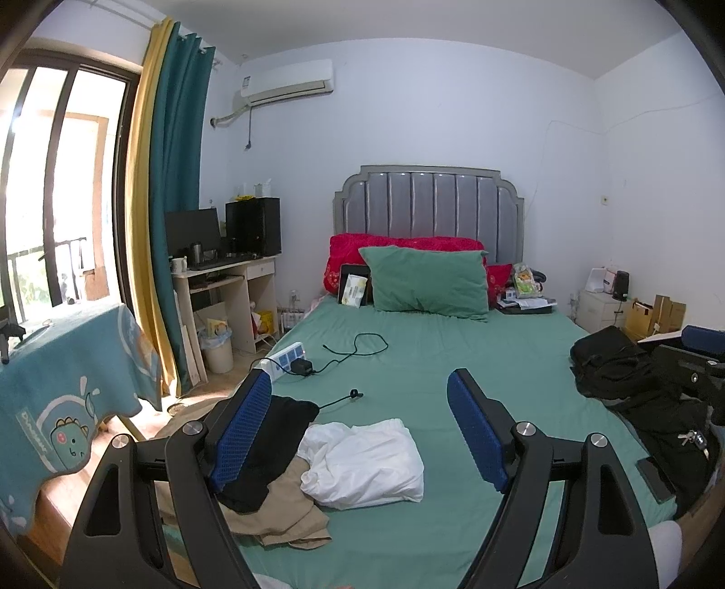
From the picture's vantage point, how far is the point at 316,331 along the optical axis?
124.6cm

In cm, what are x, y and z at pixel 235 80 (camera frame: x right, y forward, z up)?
(-115.7, 186.4, 203.4)

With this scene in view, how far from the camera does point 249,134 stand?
2.032 m

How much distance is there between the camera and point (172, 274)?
1392mm

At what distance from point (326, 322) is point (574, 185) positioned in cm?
229.8

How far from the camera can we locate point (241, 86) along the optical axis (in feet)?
5.796

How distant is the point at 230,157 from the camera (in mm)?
2105

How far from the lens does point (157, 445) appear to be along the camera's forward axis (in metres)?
0.071

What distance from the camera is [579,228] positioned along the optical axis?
5.915 feet

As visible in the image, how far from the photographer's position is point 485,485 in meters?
0.421

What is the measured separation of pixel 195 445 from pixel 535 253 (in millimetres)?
2421

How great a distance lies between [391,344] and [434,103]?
1.875 metres

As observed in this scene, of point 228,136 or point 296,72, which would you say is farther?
point 228,136

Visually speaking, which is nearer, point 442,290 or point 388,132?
point 442,290

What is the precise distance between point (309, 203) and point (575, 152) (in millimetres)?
2379

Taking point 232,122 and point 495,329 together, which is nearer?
point 495,329

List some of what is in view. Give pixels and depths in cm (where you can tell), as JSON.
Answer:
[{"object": "black garment", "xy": [272, 435], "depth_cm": 48.4}, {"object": "black cable", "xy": [358, 347]}, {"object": "power strip", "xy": [286, 358], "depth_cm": 89.1}, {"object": "crumpled white garment", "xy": [367, 460], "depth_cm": 47.5}, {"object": "green bed", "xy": [453, 363]}, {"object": "cloth-covered table", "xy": [68, 376]}]

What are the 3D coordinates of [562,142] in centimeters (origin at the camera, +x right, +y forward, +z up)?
(174.6, 164.4, 132.4)
